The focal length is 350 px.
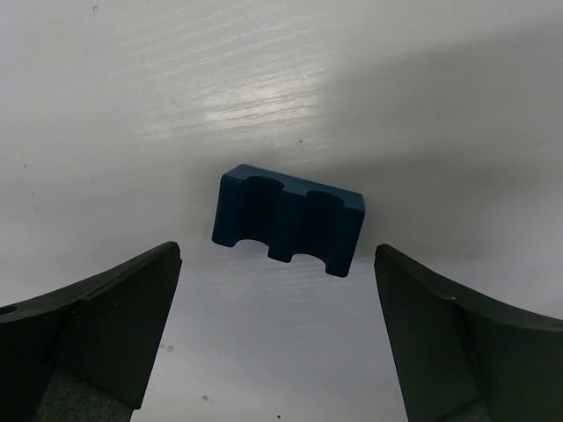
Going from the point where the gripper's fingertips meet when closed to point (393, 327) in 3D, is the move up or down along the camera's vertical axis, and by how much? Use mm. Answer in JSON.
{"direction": "down", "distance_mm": 24}

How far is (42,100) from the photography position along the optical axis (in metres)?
0.17

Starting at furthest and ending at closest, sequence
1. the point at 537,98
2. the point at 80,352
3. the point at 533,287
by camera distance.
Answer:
1. the point at 533,287
2. the point at 537,98
3. the point at 80,352

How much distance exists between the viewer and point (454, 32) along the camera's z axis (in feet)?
0.45

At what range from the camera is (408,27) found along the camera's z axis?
0.14 m

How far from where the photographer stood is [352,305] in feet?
0.58

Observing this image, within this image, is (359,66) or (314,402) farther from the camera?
(314,402)

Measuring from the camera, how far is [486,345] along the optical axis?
0.07m

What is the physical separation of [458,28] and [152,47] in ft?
0.43

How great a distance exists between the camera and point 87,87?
6.48 inches

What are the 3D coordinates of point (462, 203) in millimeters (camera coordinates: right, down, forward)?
(77, -2, 153)

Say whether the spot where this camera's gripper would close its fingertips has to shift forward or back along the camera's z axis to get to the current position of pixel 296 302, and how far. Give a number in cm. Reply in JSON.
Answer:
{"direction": "forward", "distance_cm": 3.1}

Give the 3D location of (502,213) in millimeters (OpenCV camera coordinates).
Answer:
(95, 2, 152)

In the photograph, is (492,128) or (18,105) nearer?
(492,128)

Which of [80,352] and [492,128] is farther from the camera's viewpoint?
[492,128]

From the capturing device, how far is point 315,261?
0.17 m

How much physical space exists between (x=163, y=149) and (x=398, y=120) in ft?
0.36

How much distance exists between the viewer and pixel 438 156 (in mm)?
149

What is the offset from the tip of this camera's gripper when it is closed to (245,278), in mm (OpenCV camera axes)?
(-17, 17, 31)

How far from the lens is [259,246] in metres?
0.17

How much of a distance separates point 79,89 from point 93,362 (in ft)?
0.45

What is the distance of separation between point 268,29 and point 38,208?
0.513 feet

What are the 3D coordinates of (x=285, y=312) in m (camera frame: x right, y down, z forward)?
(-0.002, 0.055, 0.183)

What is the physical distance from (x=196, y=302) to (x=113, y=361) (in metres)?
0.10

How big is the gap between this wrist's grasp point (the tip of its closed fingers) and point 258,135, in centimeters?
5.4

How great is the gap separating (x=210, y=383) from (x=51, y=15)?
209mm

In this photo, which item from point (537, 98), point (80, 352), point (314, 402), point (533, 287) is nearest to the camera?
point (80, 352)
